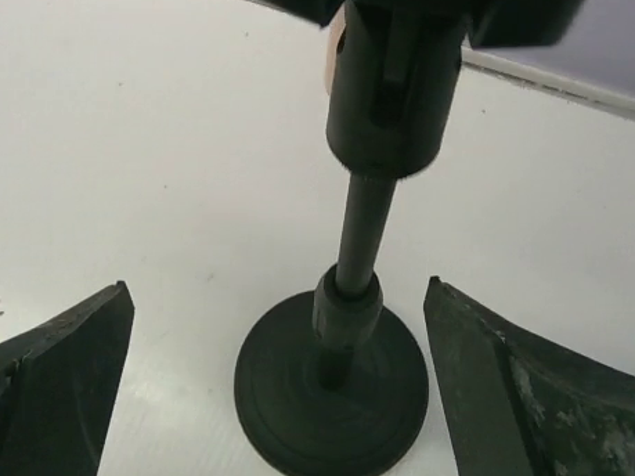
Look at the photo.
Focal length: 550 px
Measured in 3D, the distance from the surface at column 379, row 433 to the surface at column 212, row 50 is 319 millimetres.
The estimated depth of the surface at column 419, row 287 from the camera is 345 millimetres.
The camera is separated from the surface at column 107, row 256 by 350 millimetres.
